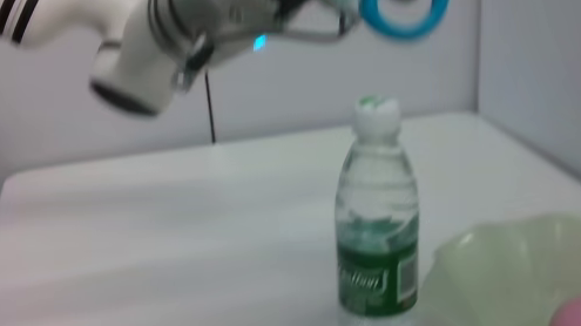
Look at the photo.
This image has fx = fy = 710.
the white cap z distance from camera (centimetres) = 46
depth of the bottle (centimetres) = 47
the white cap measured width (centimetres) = 3
